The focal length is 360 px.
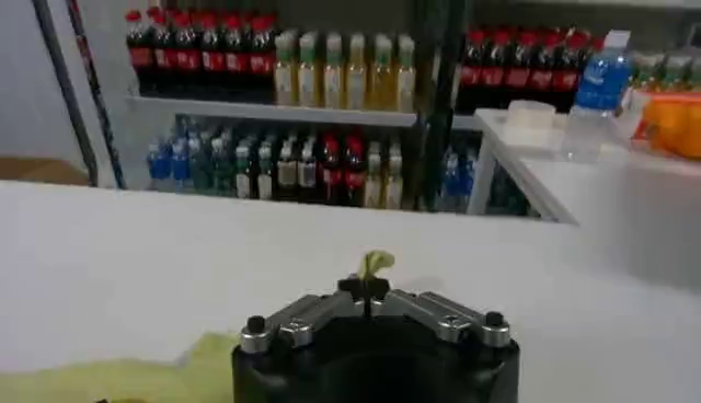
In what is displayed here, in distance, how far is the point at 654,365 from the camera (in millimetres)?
257

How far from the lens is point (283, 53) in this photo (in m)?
1.048

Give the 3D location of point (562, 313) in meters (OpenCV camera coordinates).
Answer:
(0.172, 0.087, 0.297)

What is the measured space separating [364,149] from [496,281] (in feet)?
3.065

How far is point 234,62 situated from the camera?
3.451 ft

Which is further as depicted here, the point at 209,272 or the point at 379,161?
the point at 379,161

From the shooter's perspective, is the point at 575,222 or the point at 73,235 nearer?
the point at 73,235

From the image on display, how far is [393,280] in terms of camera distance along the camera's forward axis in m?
0.324

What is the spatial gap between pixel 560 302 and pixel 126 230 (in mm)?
422

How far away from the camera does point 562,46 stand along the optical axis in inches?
40.67

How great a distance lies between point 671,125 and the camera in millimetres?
666

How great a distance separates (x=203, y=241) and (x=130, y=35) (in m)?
1.004

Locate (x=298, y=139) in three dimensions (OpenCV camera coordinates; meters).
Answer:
(-0.197, -0.240, 1.270)

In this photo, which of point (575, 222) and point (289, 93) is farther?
point (289, 93)

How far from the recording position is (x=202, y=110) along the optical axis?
3.578 feet

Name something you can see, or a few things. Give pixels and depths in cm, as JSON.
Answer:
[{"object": "shirt", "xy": [122, 378], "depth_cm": 22.6}]

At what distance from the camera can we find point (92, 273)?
0.313 meters

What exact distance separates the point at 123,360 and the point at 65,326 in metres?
0.064
